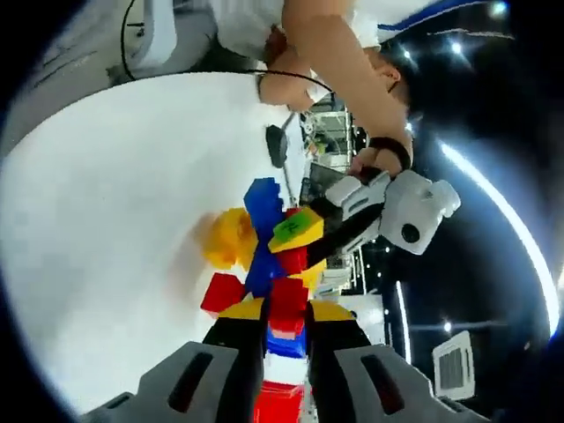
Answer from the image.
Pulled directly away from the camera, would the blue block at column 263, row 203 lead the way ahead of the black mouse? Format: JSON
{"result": "no"}

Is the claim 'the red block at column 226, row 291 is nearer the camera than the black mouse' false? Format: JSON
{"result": "no"}

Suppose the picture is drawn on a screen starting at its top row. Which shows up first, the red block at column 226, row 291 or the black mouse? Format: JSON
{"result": "the black mouse"}

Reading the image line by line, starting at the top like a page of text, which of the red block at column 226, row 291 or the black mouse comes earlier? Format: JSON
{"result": "the black mouse"}

